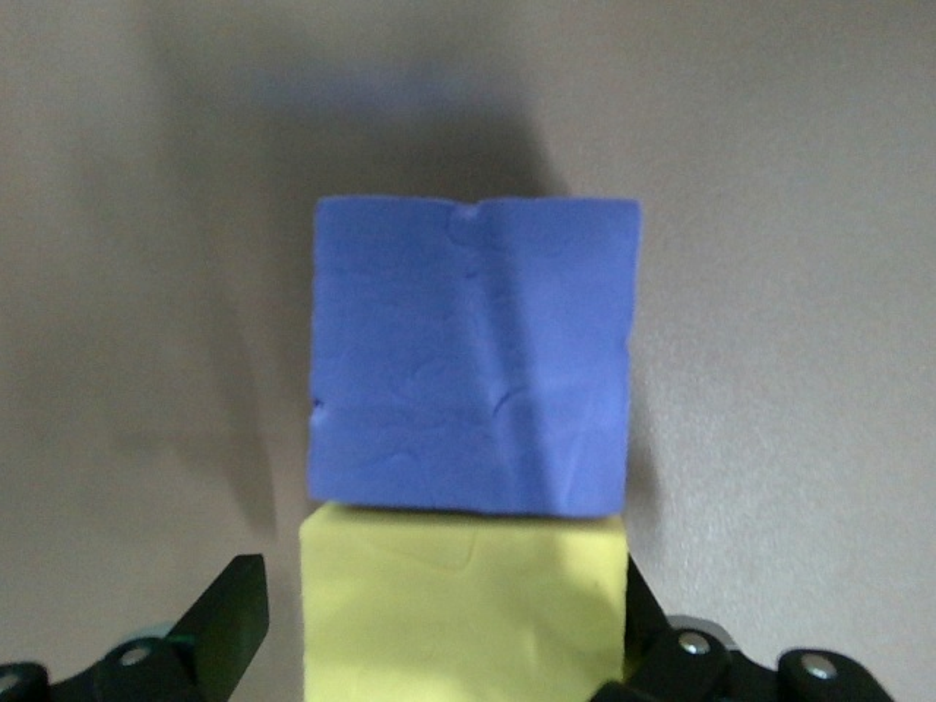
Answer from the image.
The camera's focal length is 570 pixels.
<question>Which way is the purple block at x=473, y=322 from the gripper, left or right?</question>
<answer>Hmm, right.</answer>
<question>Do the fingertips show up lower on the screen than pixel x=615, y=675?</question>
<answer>No.</answer>
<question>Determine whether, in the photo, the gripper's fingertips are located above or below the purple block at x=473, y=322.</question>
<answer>The gripper's fingertips appear below the purple block at x=473, y=322 in the photo.</answer>
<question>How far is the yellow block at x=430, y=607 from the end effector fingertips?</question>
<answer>roughly 61 mm</answer>
